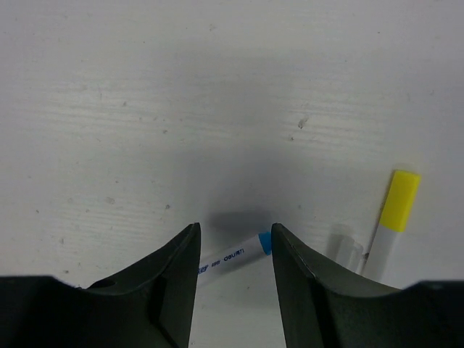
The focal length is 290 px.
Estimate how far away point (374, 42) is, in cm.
13.5
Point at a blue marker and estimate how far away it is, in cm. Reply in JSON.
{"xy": [222, 262], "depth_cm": 16.5}
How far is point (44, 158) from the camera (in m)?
0.156
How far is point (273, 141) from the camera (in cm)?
14.8
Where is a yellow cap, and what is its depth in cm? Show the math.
Position in the image: (404, 181)
Edges: (390, 228), (408, 172)
Span in the image = √((408 - 390)² + (228 - 172)²) = 59 px
True span ≈ 3.1 cm
Distance from the camera = focal length × true span / span in the image = 290 × 3.1 / 59 = 15.2 cm
